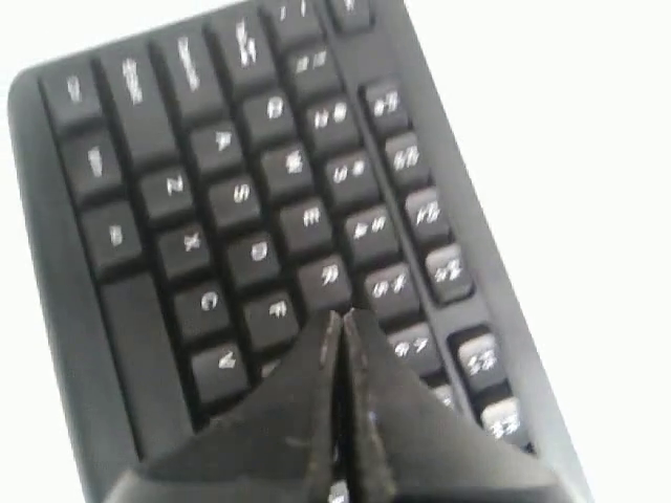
[request] aim check on the keyboard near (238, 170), tolerance 0.02 meters
a. No
b. Yes
[reply] a
[request] Distance from the jaw tips to the keyboard along the approach axis?
a. 0.033 meters
b. 0.062 meters
c. 0.017 meters
d. 0.116 meters
[reply] b
